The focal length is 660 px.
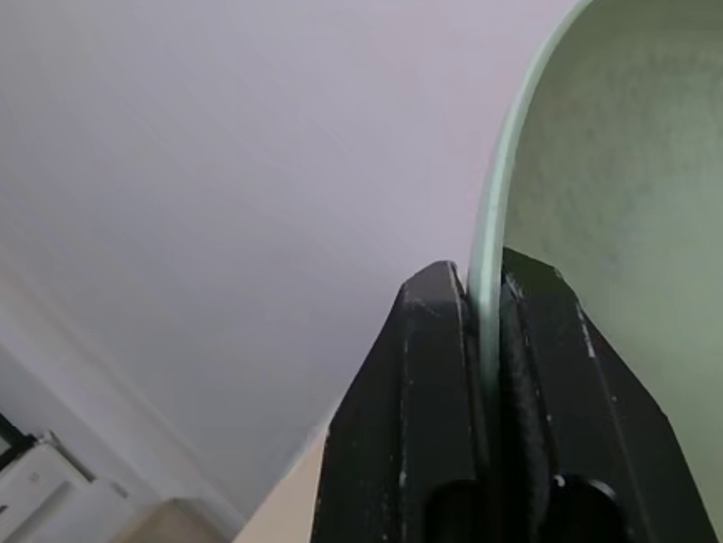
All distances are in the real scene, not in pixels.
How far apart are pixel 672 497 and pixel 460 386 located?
22 mm

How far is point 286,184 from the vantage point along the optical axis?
35.81 inches

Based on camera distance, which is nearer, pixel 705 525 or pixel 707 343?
pixel 705 525

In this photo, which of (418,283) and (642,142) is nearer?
(418,283)

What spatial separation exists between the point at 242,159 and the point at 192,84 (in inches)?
4.64

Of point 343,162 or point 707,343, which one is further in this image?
point 343,162

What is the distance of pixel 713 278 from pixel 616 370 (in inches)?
3.51

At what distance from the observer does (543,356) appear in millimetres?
68

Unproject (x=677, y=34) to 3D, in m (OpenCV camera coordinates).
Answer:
(0.070, -0.053, 0.140)

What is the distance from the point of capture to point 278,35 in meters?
0.792

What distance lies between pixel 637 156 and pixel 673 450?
0.088 m

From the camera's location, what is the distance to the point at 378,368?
6.9cm

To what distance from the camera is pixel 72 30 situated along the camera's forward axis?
0.917 metres

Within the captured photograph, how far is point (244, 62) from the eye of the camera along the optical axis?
0.830 m

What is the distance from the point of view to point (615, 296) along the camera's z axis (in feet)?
0.417

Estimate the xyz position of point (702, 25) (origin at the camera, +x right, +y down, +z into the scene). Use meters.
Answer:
(0.078, -0.056, 0.144)

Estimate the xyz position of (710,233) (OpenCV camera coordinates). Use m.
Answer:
(0.078, -0.009, 0.143)

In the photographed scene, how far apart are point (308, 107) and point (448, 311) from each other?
0.785 meters

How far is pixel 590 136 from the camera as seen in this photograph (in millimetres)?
127

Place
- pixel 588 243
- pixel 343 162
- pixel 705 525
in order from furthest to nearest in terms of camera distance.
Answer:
pixel 343 162 → pixel 588 243 → pixel 705 525

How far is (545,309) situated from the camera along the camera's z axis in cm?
7.4

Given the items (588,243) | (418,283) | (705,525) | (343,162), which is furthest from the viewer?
(343,162)
